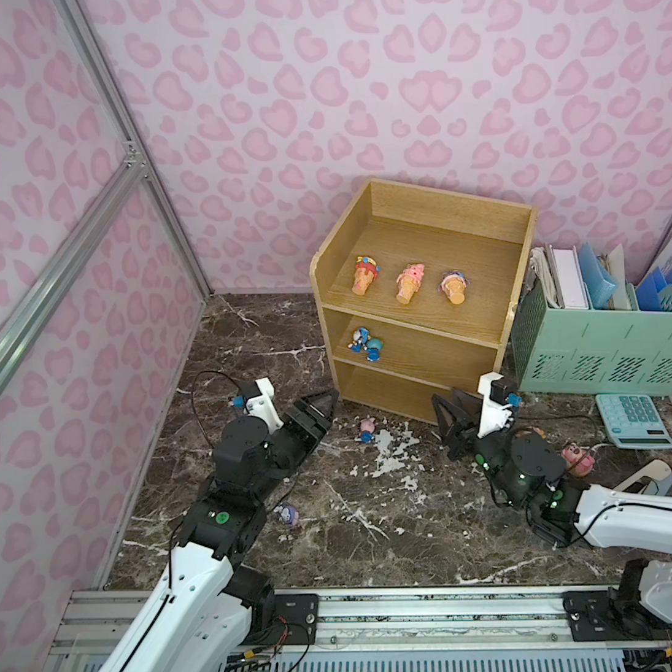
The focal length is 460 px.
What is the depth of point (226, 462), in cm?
55.1
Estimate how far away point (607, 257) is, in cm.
97.1
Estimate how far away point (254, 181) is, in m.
1.036
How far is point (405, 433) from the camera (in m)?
0.969
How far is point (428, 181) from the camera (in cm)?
104.4
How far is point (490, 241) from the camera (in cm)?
86.5
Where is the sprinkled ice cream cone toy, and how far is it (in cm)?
(367, 270), 77.2 cm
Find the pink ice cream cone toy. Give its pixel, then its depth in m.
(407, 281), 0.757 m
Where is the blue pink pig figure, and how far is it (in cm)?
(367, 424), 95.5 cm
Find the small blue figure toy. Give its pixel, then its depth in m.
(360, 336), 0.884 m
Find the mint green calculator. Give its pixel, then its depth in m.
(635, 421), 0.961 m
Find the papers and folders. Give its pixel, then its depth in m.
(577, 277), 0.881 m
